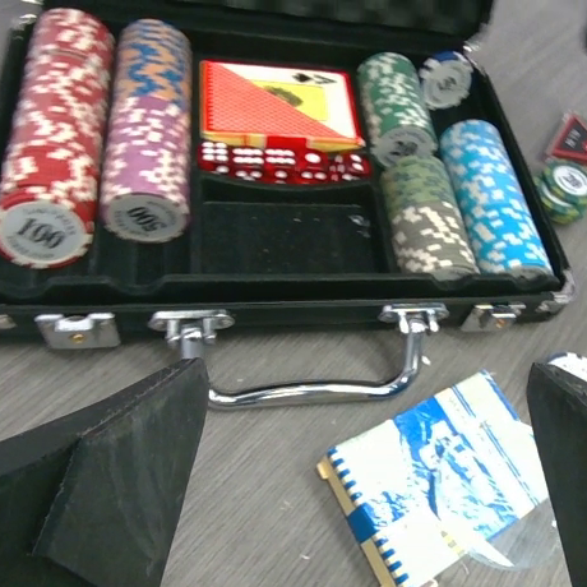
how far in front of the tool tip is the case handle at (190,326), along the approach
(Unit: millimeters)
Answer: 66 millimeters in the pointing direction.
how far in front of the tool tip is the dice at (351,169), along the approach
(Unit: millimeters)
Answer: 185 millimeters in the pointing direction.
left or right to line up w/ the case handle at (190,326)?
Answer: Left, no doubt.
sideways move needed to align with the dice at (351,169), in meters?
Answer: Something like 0.011 meters left.
